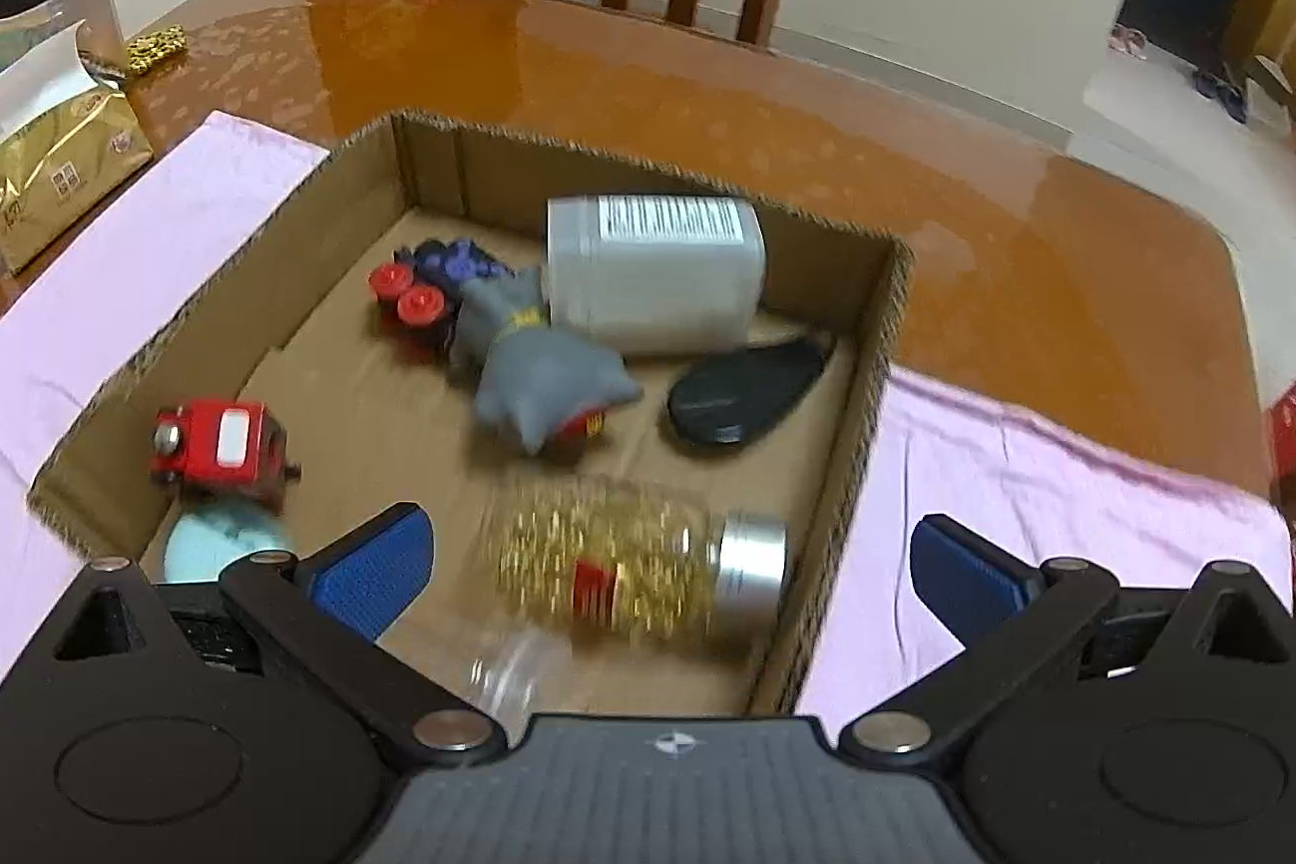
Q1. How long do you think the black oval case at [750, 393] is?
A1. roughly 6.7 cm

Q2. Give the 3D distance separating the open cardboard box at [840, 508] and the grey elephant toy at [541, 378].
A2. roughly 11.3 cm

Q3. which one closer to camera, the red toy car at [221, 443] or the dark toy train at [426, 288]?
A3. the red toy car

Q4. What is the Euclidean distance between the dark toy train at [426, 288] and the white plastic bottle at [655, 273]?
A4. roughly 9.6 cm

